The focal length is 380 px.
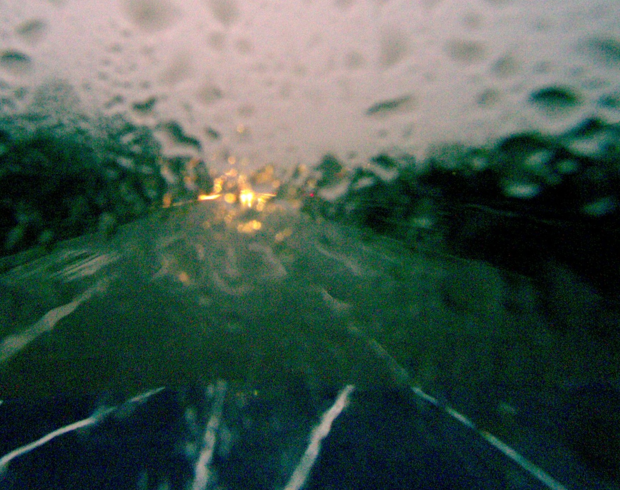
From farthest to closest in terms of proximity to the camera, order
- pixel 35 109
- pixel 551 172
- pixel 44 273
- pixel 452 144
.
pixel 35 109 → pixel 452 144 → pixel 551 172 → pixel 44 273

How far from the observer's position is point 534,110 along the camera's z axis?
3033cm

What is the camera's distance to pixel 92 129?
68626 millimetres

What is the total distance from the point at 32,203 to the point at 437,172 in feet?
121

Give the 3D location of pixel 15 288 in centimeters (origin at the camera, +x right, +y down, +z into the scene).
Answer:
(-569, 91, 641)

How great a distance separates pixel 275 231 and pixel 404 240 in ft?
19.0

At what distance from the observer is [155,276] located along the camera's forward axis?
294 inches

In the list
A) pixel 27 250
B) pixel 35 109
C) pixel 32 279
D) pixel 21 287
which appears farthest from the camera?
pixel 35 109

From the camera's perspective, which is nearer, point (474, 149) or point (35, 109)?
point (474, 149)

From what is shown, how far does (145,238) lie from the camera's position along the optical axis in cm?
1424

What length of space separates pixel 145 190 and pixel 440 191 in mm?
40568

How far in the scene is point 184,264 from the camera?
29.6 ft

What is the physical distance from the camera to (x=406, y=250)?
11583 mm

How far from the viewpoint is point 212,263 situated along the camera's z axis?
905 centimetres

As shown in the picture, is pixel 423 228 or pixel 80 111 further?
pixel 80 111

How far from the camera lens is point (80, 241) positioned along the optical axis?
13550mm

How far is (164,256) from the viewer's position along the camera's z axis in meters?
9.97

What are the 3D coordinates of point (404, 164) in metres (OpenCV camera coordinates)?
(14.26, -12.99, 63.45)

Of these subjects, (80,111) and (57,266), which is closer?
(57,266)

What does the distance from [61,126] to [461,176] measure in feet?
182

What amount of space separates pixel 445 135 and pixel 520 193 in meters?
12.8

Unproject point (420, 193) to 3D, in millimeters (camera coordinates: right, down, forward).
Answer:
(11541, -5867, 44754)

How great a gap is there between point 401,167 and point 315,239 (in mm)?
45275
